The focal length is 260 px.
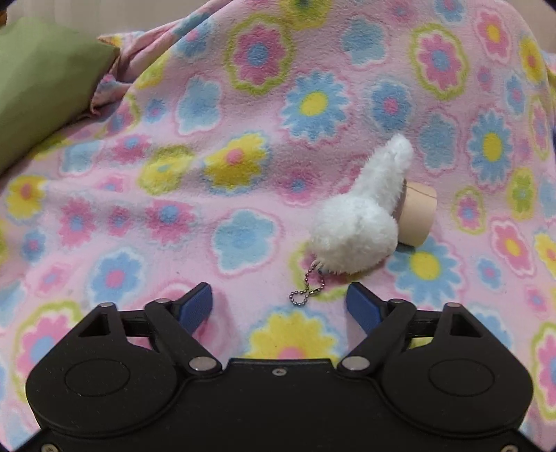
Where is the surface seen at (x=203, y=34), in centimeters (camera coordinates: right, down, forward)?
(-7.7, -19.0, 19.6)

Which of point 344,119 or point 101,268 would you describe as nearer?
point 101,268

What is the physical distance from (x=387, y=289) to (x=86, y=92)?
0.38m

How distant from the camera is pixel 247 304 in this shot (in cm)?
14.8

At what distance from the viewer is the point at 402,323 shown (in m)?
0.08

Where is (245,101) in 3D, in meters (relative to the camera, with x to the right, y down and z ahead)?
(-0.034, -0.120, 0.225)

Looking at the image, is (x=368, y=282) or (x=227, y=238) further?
(x=227, y=238)

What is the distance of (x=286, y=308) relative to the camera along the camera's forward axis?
0.479ft

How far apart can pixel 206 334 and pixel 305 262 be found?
8.0cm

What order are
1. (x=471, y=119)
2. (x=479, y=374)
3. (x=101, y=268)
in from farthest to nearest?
(x=471, y=119) > (x=101, y=268) > (x=479, y=374)

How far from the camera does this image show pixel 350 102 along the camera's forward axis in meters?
0.20

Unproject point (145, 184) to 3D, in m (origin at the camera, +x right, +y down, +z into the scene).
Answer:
(-0.120, -0.038, 0.205)

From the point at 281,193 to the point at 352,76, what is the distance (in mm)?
127

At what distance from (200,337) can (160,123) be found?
22.0 cm

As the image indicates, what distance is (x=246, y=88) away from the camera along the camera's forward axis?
0.722 ft

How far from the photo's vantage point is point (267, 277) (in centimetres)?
16.4

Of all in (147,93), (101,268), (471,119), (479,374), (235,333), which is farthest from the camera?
(147,93)

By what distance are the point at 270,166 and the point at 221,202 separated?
0.05 m

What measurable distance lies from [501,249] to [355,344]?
174 mm

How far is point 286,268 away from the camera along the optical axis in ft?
0.56

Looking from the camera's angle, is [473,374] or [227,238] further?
[227,238]

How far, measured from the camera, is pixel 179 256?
0.569 feet

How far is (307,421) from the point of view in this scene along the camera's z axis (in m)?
0.04
